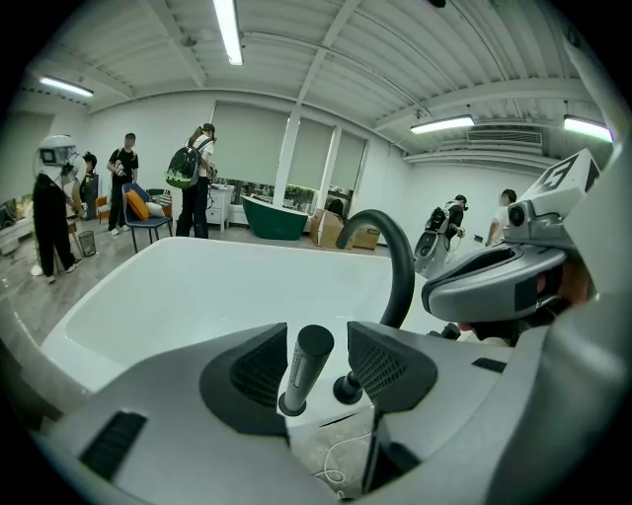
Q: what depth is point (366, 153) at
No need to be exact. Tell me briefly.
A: I'd say 10 feet.
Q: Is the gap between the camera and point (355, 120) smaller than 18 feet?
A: Yes.
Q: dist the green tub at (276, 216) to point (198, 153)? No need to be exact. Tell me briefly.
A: ~5 feet
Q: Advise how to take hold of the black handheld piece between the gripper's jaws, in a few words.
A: Close both jaws gently around its shaft.
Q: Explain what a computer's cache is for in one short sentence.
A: A cache keeps frequently used data close at hand so it can be reached faster.
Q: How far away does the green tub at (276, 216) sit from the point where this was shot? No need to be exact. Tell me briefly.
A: It's about 8 feet away.
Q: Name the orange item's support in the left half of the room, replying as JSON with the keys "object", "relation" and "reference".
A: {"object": "orange cushion", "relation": "on", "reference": "blue chair"}
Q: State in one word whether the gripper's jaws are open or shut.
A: Open
